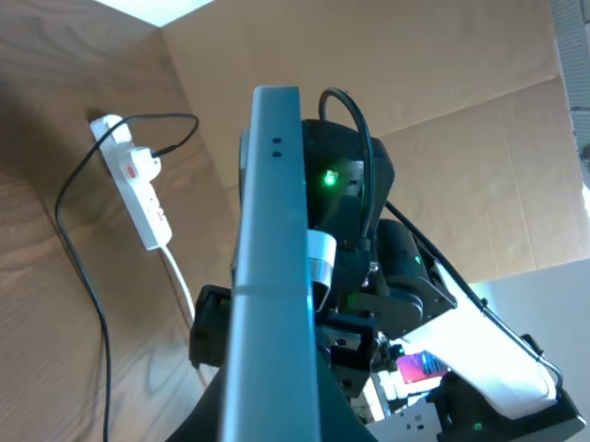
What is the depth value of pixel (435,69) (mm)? 872 mm
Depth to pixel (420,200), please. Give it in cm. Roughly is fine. 97 cm
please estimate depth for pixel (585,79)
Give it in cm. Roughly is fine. 300 cm
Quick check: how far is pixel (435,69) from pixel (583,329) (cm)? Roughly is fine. 387 cm
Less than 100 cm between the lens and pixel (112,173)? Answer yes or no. Yes
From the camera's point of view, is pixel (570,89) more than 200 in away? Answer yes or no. No
